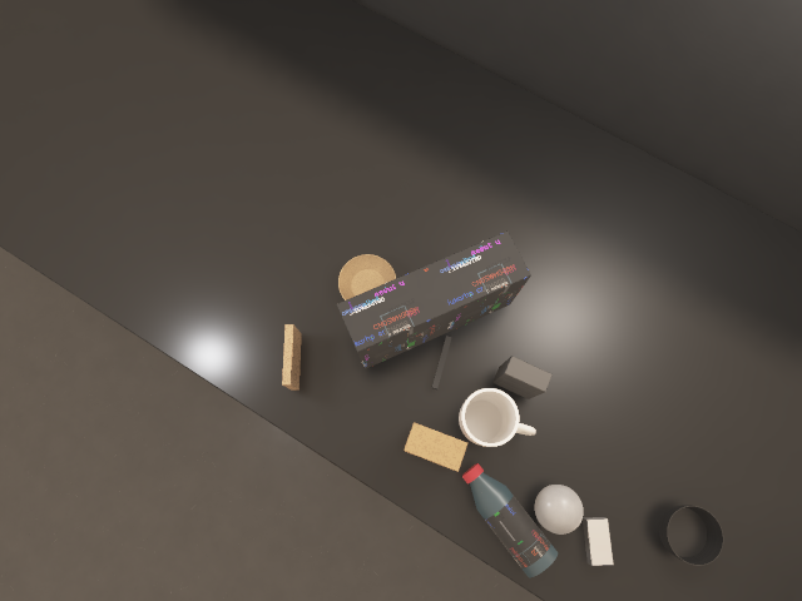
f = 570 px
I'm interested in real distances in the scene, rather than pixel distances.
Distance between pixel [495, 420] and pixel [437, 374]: 11.0 centimeters
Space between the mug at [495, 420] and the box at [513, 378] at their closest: 2.0 centimeters
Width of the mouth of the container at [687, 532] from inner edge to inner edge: 7.5 centimeters
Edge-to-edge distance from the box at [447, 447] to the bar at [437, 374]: 6.3 centimeters
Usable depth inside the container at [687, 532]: 3.5 centimeters
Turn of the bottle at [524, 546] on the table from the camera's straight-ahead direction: 37 deg
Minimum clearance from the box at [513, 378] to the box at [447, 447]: 10.5 centimeters
